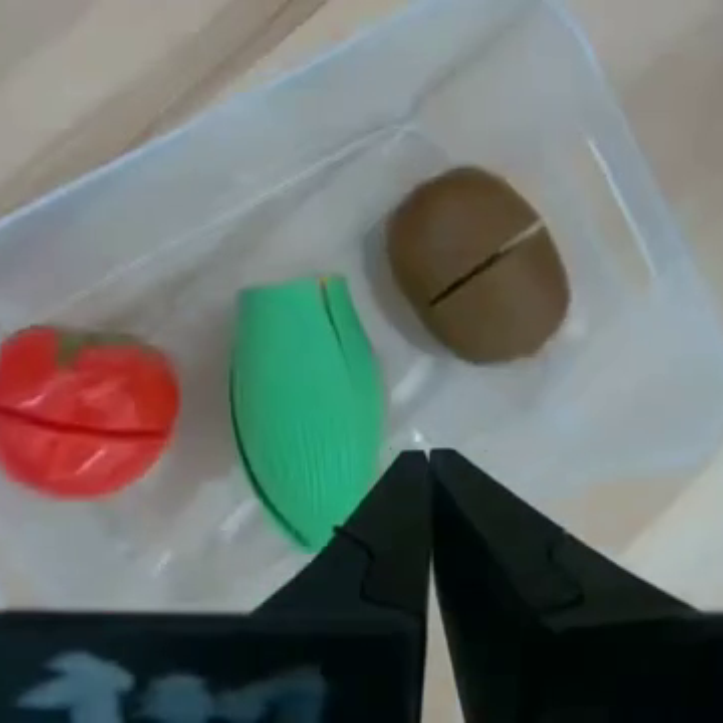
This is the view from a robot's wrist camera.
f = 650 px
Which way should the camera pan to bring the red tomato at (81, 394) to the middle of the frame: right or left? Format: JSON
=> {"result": "left"}
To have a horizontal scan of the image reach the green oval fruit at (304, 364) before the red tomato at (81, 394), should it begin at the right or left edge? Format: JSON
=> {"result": "right"}
